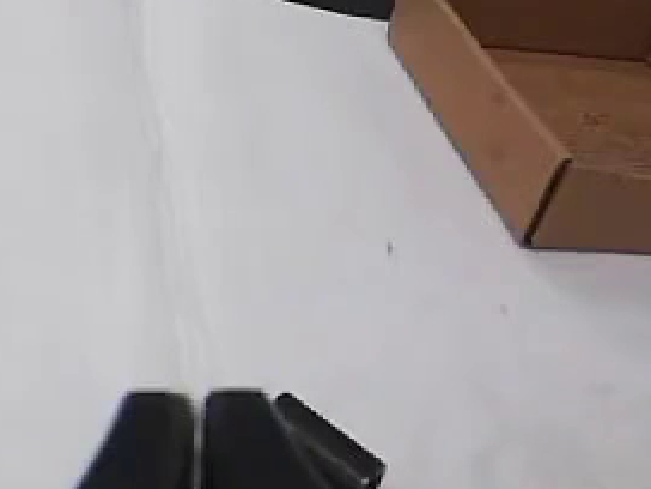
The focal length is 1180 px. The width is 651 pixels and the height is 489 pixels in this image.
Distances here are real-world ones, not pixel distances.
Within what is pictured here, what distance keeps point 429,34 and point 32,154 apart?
0.653 feet

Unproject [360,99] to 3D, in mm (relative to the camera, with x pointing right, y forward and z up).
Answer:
(15, 499, 61)

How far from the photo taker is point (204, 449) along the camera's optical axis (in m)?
0.103

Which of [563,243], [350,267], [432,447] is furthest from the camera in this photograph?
[563,243]

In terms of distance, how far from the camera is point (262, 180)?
431 millimetres

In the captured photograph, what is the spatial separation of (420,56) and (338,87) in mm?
47

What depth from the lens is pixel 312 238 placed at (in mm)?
414

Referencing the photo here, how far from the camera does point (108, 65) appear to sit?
0.459 meters

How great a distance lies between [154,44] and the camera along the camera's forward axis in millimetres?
483

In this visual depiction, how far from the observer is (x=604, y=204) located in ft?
1.504

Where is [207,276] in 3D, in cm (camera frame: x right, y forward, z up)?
(-3.8, 37.9, -1.1)

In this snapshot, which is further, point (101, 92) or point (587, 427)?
point (101, 92)

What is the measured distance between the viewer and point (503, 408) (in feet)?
1.236

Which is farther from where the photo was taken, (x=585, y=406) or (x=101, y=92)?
(x=101, y=92)

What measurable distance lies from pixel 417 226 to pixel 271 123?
0.072m

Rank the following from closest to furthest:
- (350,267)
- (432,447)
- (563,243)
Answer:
(432,447) < (350,267) < (563,243)

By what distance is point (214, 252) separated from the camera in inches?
15.34

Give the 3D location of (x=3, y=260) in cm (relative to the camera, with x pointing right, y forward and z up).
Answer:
(-9.9, 35.6, -0.5)

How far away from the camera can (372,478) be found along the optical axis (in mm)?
314

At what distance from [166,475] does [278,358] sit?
10.41 inches

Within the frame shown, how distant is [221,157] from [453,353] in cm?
11.3

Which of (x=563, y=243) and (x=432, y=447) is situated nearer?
(x=432, y=447)

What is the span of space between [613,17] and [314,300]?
0.289 m
